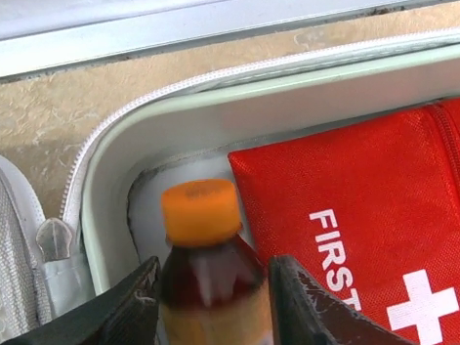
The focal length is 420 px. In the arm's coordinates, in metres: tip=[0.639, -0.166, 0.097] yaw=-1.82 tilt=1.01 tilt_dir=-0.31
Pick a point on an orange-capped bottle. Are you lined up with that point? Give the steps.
Orange-capped bottle: pixel (214, 285)
Spot straight below the gripper: (222, 265)
Gap right in the picture ≈ -0.003 m
Gap up in the picture ≈ -0.008 m
Picture right, in the arm's axes = (cos(yaw), sin(yaw)) = (cos(-1.82), sin(-1.82)) = (-0.247, -0.969)
Picture up, in the arm's axes = (-sin(yaw), cos(yaw)) = (0.969, -0.247)
Move = gap right * picture right + gap up * picture up = -0.003 * (-0.247, -0.969) + (-0.008) * (0.969, -0.247) = (-0.007, 0.005) m
New position = tip + move = (0.639, -0.166) + (-0.007, 0.005) = (0.632, -0.161) m
Distance to move = sqrt((-0.007)^2 + 0.005^2) = 0.009 m
Lined up (within 0.02 m)? 0.009 < 0.02, so yes
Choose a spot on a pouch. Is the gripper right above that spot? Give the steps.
Pouch: pixel (372, 200)
Spot straight below the gripper: (222, 265)
Gap right in the picture ≈ 0.075 m
Gap up in the picture ≈ 0.031 m
Picture right, in the arm's axes = (cos(yaw), sin(yaw)) = (cos(-1.82), sin(-1.82)) = (-0.247, -0.969)
Picture up, in the arm's axes = (-sin(yaw), cos(yaw)) = (0.969, -0.247)
Move = gap right * picture right + gap up * picture up = 0.075 * (-0.247, -0.969) + 0.031 * (0.969, -0.247) = (0.012, -0.080) m
New position = tip + move = (0.639, -0.166) + (0.012, -0.080) = (0.651, -0.246) m
Distance to move = sqrt(0.012^2 + (-0.080)^2) = 0.081 m
Lined up (within 0.02 m)? 0.081 >= 0.02, so no
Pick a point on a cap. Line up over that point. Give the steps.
Cap: pixel (200, 204)
Spot straight below the gripper: (222, 265)
Gap right in the picture ≈ -0.009 m
Gap up in the picture ≈ 0.022 m
Picture right, in the arm's axes = (cos(yaw), sin(yaw)) = (cos(-1.82), sin(-1.82)) = (-0.247, -0.969)
Picture up, in the arm's axes = (-sin(yaw), cos(yaw)) = (0.969, -0.247)
Move = gap right * picture right + gap up * picture up = -0.009 * (-0.247, -0.969) + 0.022 * (0.969, -0.247) = (0.024, 0.003) m
New position = tip + move = (0.639, -0.166) + (0.024, 0.003) = (0.663, -0.163) m
Distance to move = sqrt(0.024^2 + 0.003^2) = 0.024 m
Lined up before moving (within 0.02 m)? 0.024 >= 0.02, so no
